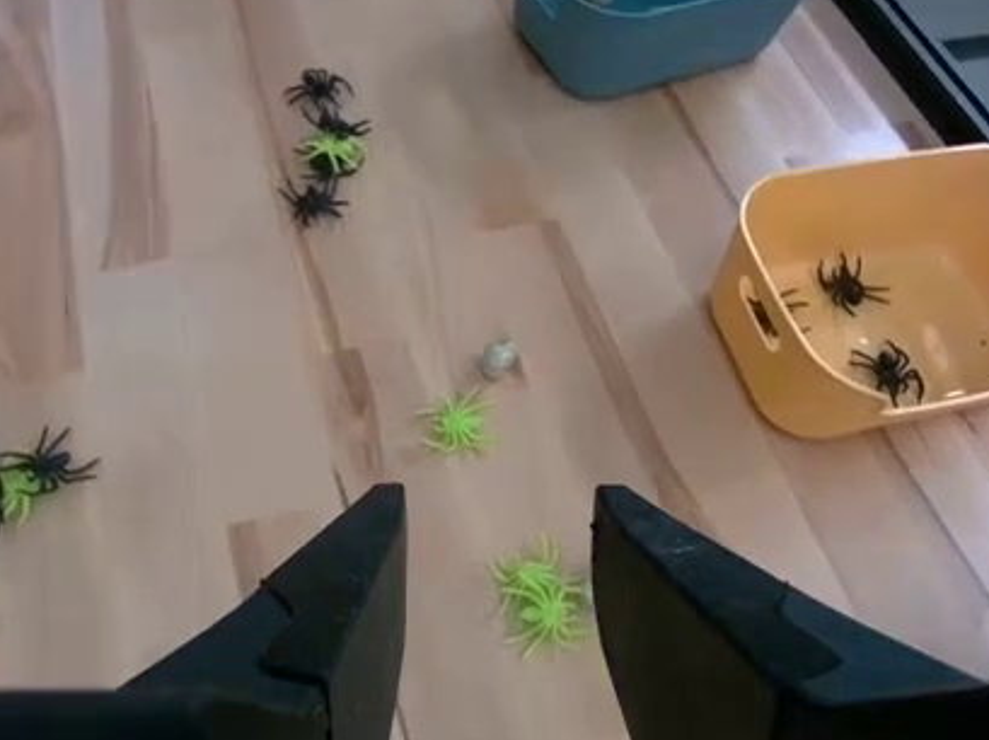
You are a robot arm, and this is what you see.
Mirror this picture across its horizontal midline: is the blue plastic tray located at x=695, y=18 now right or left of centre? Answer: right
If I tell the robot to shift its gripper leftward in the camera frame, will that help it reach the black spider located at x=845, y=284? Answer: no
